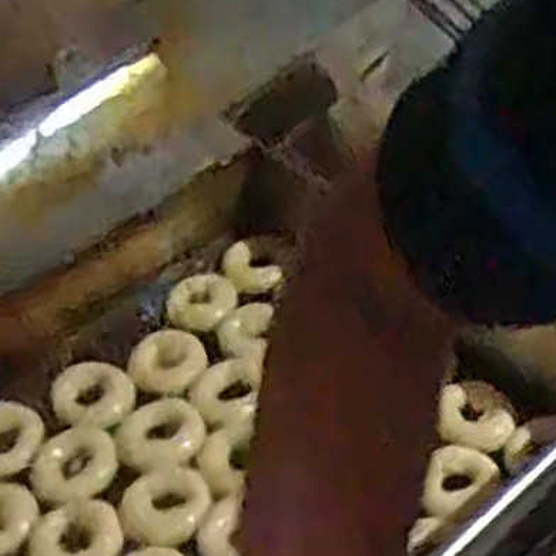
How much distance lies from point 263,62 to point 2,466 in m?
0.516

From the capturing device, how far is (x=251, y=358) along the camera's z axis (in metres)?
1.002

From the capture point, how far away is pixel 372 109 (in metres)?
1.105

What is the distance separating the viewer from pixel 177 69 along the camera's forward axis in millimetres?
1110

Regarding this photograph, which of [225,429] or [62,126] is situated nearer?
[225,429]

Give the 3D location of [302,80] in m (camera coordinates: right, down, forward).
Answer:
(0.025, -0.197, 1.111)

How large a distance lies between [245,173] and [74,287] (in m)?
0.191

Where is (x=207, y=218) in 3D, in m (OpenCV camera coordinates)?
(-0.066, -0.055, 1.046)

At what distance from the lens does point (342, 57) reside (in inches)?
41.50

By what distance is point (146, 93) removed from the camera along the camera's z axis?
108.7 centimetres

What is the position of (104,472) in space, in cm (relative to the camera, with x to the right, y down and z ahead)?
(-14.7, 16.6, 93.0)

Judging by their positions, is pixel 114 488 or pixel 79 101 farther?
pixel 79 101

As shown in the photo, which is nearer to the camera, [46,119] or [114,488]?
[114,488]

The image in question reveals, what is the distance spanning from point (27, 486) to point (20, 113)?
0.342 metres

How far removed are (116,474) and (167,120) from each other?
14.63 inches

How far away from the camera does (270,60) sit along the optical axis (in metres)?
1.191

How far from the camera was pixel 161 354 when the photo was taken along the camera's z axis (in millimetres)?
1021

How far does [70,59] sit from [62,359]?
0.905 feet

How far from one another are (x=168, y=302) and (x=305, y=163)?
0.618ft

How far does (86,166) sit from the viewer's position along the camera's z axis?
3.490 ft

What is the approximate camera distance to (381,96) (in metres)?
1.108
